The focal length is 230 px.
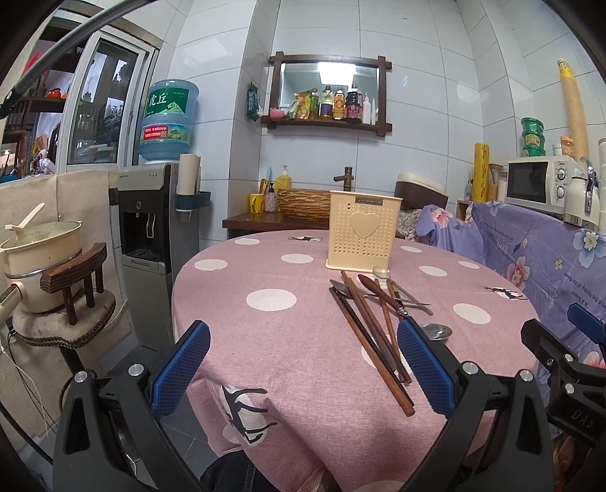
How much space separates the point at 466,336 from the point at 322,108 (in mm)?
1286

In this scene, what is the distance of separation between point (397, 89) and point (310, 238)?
1.18m

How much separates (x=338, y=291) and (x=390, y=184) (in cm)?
113.6

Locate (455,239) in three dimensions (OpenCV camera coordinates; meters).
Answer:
(0.622, -0.059, 0.806)

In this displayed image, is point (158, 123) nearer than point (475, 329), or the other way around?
point (475, 329)

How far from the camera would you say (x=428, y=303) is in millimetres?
327

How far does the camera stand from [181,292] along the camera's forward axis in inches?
12.46

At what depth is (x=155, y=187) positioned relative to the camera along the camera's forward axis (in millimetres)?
744

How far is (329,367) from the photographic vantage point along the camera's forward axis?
19.8 centimetres

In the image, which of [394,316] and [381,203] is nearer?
[394,316]

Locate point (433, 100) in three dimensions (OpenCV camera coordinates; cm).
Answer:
(83.0, -98.2, 106.0)

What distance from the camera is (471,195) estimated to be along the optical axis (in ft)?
3.52

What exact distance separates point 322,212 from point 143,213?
0.78 m

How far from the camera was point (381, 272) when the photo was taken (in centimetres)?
42.3

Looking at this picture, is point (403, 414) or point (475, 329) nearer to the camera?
point (403, 414)

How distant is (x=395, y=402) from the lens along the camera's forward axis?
0.15 metres

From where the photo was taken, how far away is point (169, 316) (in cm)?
90.0

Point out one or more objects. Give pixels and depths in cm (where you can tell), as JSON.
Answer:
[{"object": "pot", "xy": [42, 249]}, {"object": "round pink polka-dot table", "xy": [273, 299], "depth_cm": 32.6}, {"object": "small wooden stool", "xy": [76, 272]}, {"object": "water dispenser", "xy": [148, 234]}, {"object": "cream perforated utensil holder", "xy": [363, 230], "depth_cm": 43.1}]
